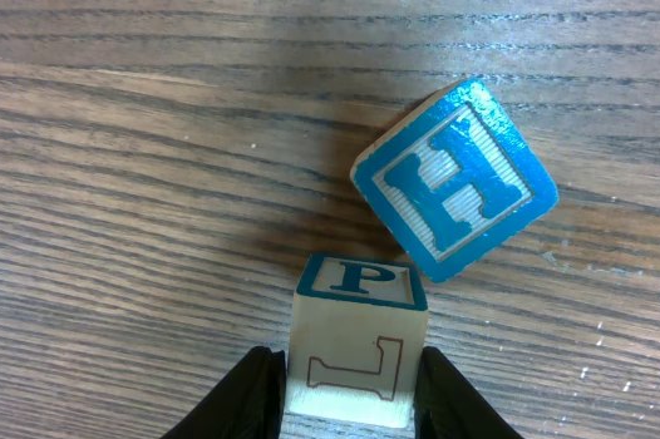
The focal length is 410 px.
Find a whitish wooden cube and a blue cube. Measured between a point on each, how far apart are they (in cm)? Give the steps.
Whitish wooden cube: pixel (360, 309), depth ≈ 8.7 cm
Blue cube: pixel (454, 183), depth ≈ 7.8 cm
Gap in the image plane ≈ 3.1 cm
Depth gap = 8.7 − 7.8 = 0.9 cm
Straight-line distance = √(gap in the image plane² + depth gap²) = √(3.1² + 0.9²) = 3.2 cm
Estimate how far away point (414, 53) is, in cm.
10.1
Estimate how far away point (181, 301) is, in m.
0.12
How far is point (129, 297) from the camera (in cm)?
12.6
